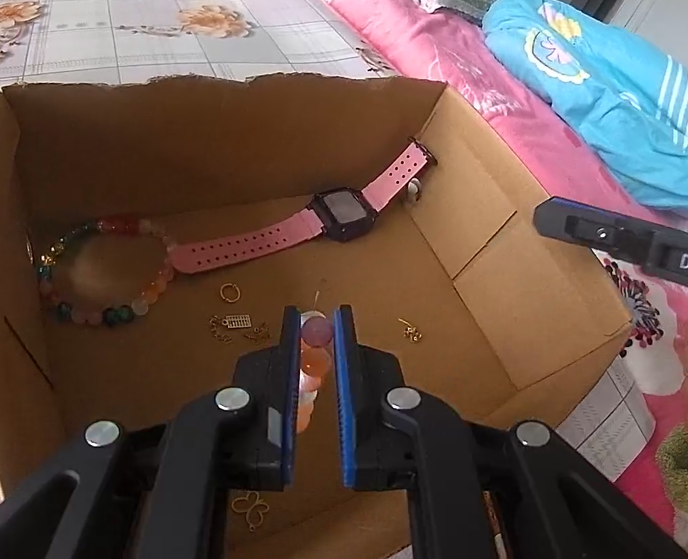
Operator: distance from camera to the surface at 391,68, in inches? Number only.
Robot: 19.2
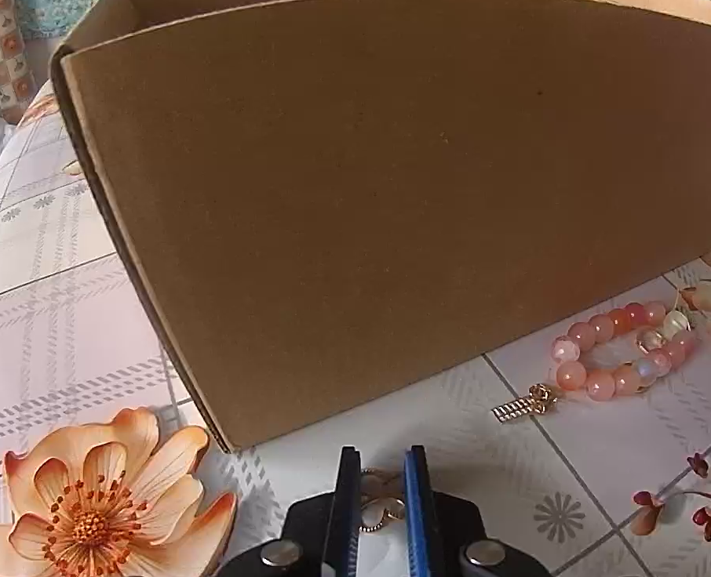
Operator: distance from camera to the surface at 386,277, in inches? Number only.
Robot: 4.3
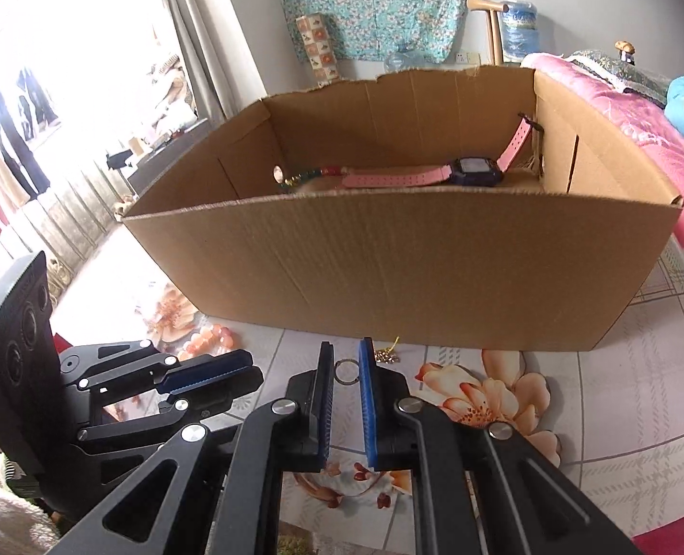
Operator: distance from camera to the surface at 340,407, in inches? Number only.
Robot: 6.3
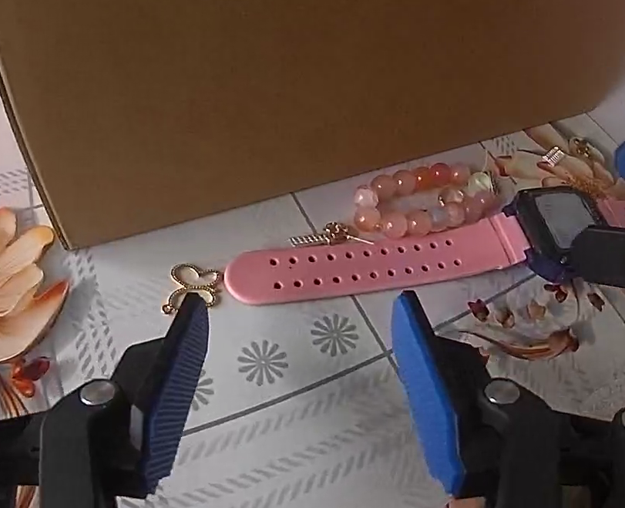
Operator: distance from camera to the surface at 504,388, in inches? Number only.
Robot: 3.2
